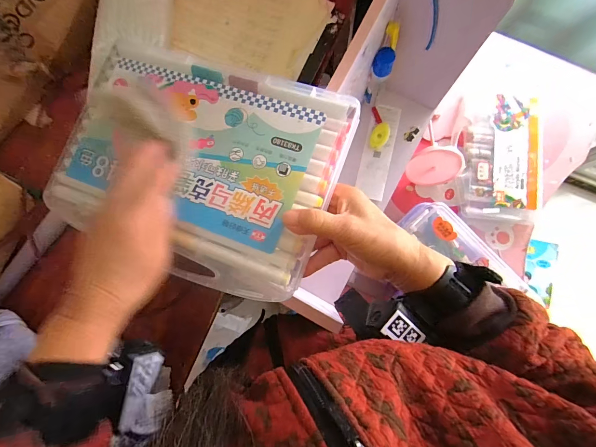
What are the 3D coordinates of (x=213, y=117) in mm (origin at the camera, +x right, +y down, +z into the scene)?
(-80, -101, 296)

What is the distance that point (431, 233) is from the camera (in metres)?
0.531

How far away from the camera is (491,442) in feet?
0.490

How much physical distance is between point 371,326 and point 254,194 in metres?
0.154

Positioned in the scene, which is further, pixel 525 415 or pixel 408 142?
pixel 408 142

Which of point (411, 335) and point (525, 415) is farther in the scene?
point (411, 335)

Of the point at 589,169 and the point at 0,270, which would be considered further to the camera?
the point at 589,169

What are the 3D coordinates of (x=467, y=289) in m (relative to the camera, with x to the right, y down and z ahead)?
(0.139, 0.054, 0.255)

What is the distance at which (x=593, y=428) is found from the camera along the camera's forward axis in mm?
150

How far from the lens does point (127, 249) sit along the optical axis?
234mm

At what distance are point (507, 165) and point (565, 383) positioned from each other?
49.9 cm

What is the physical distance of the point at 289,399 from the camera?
0.558 feet

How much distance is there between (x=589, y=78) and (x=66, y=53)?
3.174 ft

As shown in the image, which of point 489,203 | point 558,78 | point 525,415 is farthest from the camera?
point 558,78

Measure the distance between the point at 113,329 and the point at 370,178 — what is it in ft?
1.368

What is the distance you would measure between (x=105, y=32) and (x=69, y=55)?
61 millimetres

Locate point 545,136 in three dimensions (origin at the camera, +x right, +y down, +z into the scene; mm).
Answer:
(527, -186, 664)

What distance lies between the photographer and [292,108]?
287 mm

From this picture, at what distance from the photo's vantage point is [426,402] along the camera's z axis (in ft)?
0.580

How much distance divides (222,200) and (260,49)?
0.211 metres

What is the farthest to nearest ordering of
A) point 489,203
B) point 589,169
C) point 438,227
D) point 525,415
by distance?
1. point 589,169
2. point 489,203
3. point 438,227
4. point 525,415

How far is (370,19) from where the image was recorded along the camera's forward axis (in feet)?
1.043

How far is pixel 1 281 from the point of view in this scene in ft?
1.124
